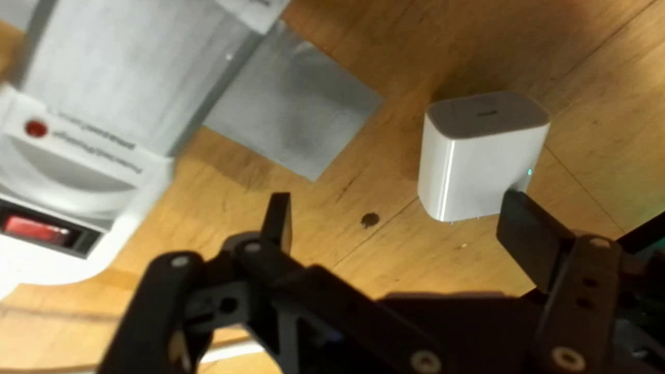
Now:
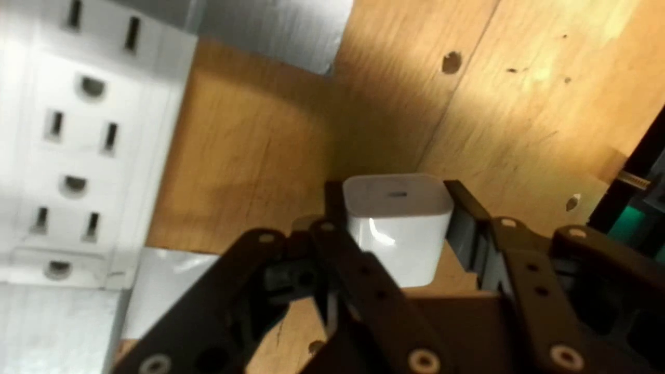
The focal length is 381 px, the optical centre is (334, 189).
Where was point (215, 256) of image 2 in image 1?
[332, 64]
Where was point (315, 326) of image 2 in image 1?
[381, 198]
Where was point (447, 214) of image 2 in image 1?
moved
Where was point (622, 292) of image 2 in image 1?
on the gripper
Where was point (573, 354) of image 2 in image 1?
on the gripper
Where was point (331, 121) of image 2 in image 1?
out of view
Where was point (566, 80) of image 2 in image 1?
out of view
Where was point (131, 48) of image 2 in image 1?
out of view
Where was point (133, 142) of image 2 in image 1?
out of view
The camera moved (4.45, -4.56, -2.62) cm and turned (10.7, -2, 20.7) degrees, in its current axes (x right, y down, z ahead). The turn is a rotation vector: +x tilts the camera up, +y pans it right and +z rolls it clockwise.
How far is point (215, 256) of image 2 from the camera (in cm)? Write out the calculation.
In image 1: (332, 64)
Lens distortion: small
With the camera's turn undone = (332, 64) rotated by (-10.7, 2, -20.7) degrees = (315, 144)
Shift in y = 144 - 256 = -112 px
Pixels from centre = 144 - 189 = -45 px
Depth = (focal length * move down - pixels from centre * move ahead) / shift = (381 * (-4.56) - (-45) * (-2.62)) / (-112) = (-1737.36 - 117.9) / (-112) = -1855.26 / (-112) = 16.6 cm
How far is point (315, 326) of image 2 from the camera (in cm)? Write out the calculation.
In image 1: (381, 198)
Lens distortion: small
With the camera's turn undone = (381, 198) rotated by (-10.7, 2, -20.7) degrees = (408, 249)
Shift in x = 408 - 315 = 93 px
Pixels from centre = 408 - 334 = 74 px
Depth = (focal length * move right - pixels from centre * move ahead) / shift = (381 * 4.45 - 74 * (-2.62)) / 93 = (1695.45 - (-193.88)) / 93 = 1889.33 / 93 = 20.3 cm
